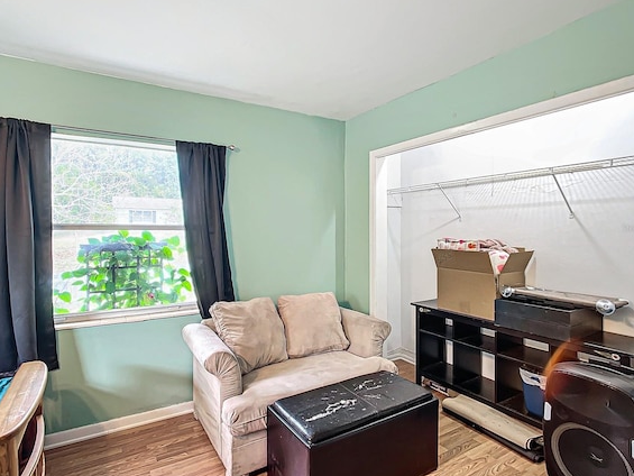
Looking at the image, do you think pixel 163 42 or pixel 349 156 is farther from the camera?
pixel 349 156

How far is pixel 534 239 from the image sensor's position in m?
2.91

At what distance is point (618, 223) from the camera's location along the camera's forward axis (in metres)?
2.44

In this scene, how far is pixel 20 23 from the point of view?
5.97 ft

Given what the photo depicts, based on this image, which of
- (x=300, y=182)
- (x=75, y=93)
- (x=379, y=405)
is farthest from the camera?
(x=300, y=182)

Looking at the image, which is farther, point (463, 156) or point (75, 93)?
point (463, 156)

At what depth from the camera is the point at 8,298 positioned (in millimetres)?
2122

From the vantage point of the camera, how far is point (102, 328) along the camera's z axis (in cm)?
245

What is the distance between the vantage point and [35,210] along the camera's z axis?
2214 mm

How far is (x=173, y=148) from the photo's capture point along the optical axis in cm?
274

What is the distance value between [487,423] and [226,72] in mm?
2985

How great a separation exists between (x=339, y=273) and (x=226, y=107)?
1842 millimetres

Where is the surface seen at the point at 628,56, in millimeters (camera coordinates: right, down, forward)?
(1503, -877, 1774)

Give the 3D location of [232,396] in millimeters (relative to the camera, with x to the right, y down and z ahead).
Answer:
(-484, 906, 2080)

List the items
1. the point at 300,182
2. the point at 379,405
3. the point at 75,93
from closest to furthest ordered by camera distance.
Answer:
the point at 379,405, the point at 75,93, the point at 300,182

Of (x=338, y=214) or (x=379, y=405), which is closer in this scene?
(x=379, y=405)

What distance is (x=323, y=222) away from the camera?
11.4ft

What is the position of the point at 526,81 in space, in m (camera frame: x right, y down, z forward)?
(1.24, -0.93, 2.17)

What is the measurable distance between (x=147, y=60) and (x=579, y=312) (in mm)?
3086

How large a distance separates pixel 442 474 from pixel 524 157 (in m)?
2.38

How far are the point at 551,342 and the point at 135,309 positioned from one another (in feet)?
9.10

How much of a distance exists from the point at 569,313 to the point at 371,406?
129 cm

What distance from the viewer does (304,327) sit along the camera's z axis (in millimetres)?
2802
